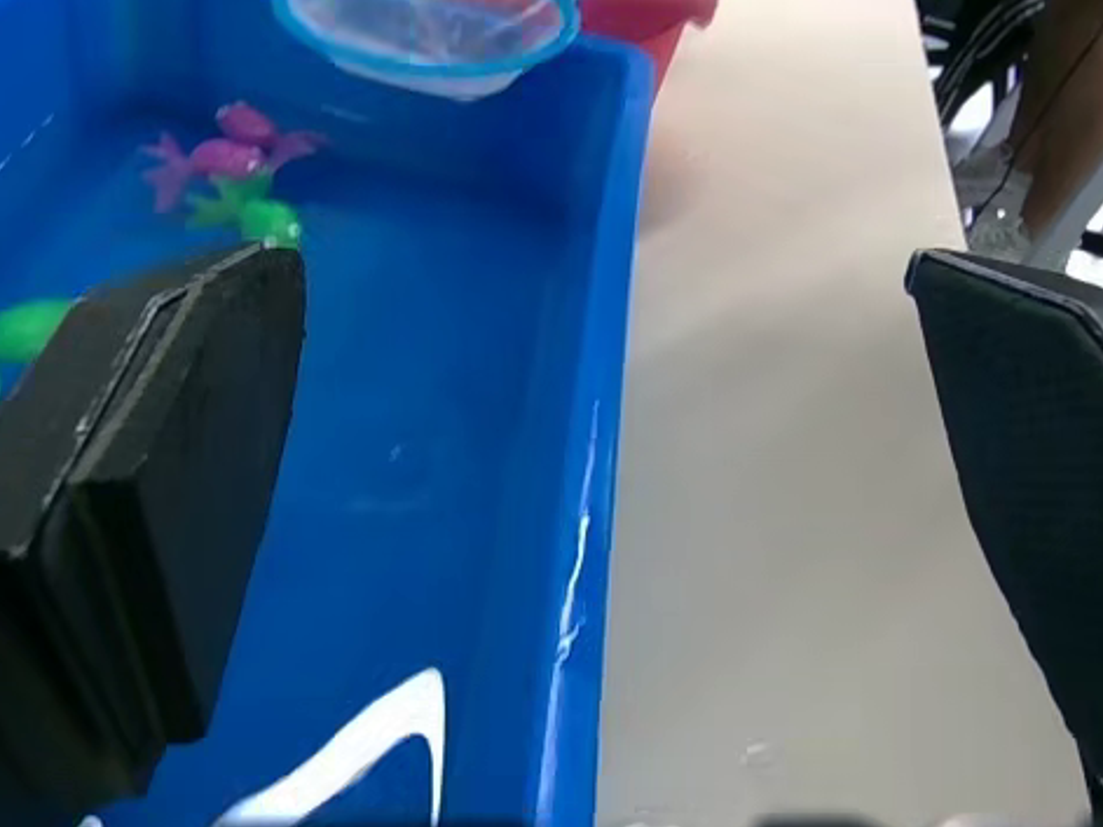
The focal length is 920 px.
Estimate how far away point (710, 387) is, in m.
0.309
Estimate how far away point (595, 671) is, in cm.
15.2
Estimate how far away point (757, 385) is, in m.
0.317
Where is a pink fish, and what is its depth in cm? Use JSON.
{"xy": [214, 160], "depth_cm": 31.0}
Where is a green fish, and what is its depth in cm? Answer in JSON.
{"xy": [240, 202], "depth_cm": 30.2}
